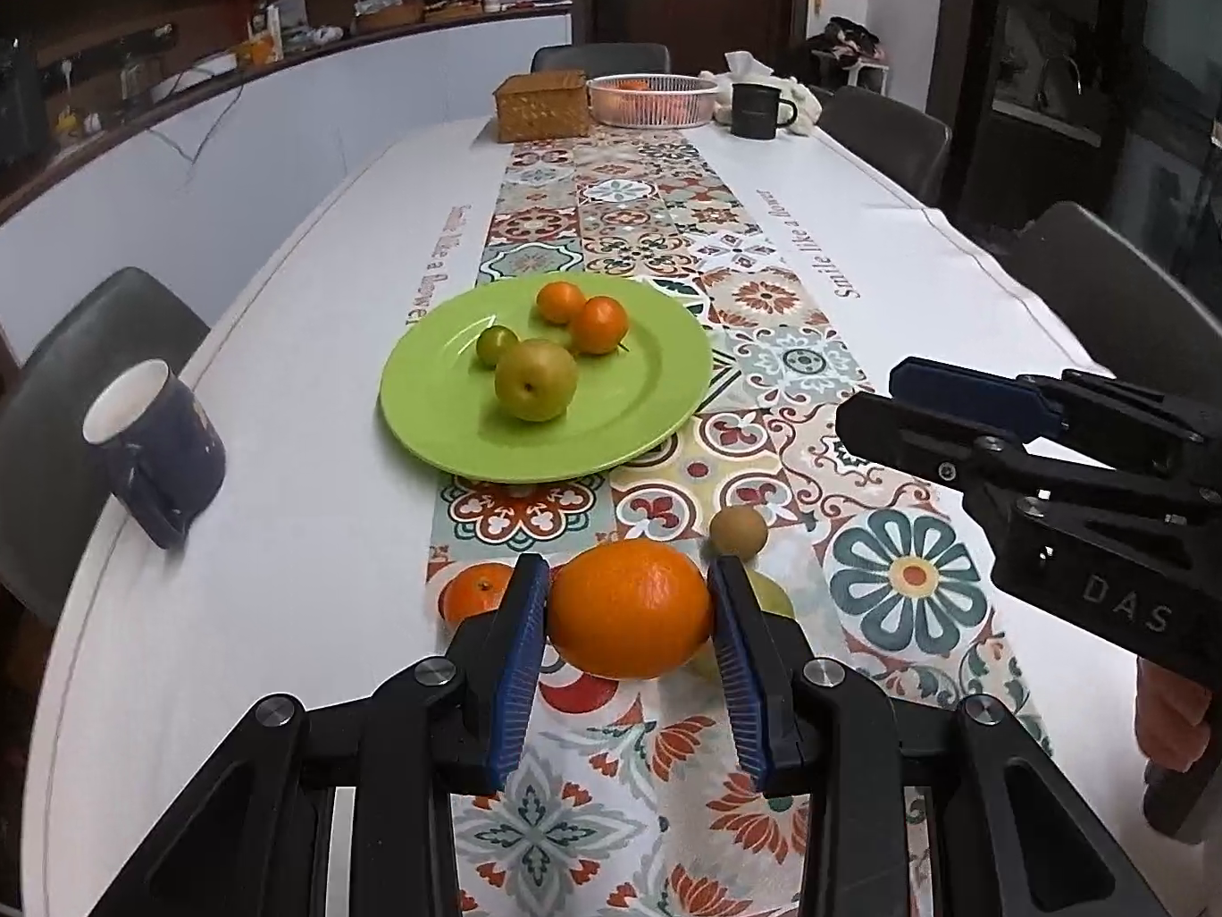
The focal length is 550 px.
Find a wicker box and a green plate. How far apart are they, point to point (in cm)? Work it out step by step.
Wicker box: at (532, 103), depth ≈ 79.3 cm
Green plate: at (443, 409), depth ≈ 33.4 cm
Offset across the image ≈ 53.6 cm
Depth offset = 79.3 − 33.4 = 45.9 cm
Straight-line distance = √(offset across the image² + depth offset²) = √(53.6² + 45.9²) = 70.6 cm
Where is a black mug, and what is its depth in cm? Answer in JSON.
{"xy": [756, 103], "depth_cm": 80.7}
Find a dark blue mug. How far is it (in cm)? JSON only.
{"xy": [165, 458], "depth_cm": 24.4}
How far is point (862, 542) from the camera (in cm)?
27.0
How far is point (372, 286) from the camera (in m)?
0.48
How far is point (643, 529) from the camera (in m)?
0.28
